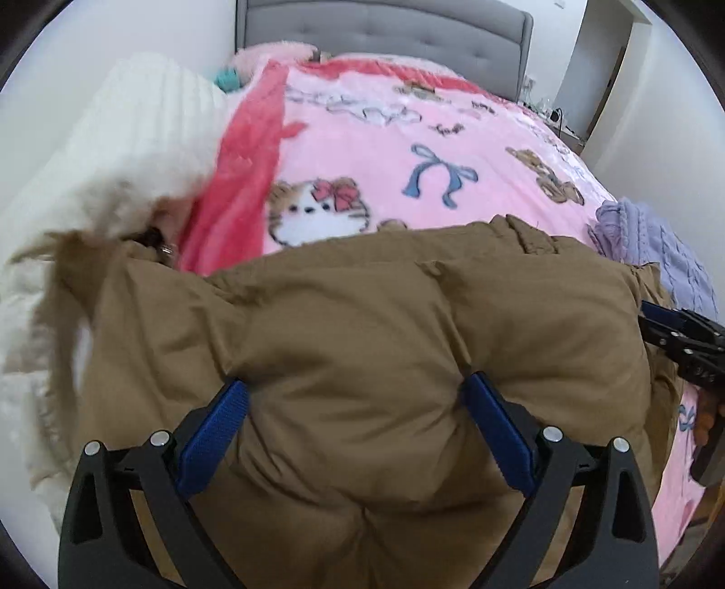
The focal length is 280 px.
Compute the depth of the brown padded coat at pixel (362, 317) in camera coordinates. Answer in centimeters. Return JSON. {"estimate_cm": 12}
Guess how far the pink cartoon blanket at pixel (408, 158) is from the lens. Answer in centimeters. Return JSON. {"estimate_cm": 40}
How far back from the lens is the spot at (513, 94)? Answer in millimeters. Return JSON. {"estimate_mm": 1060}
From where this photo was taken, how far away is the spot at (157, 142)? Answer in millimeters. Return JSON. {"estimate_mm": 149}
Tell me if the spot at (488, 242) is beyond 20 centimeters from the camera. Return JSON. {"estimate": false}
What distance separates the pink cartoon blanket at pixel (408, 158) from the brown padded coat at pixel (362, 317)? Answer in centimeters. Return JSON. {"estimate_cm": 37}
